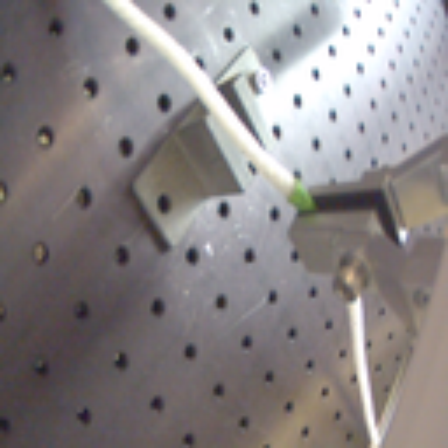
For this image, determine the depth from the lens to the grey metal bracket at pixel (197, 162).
16.8 cm

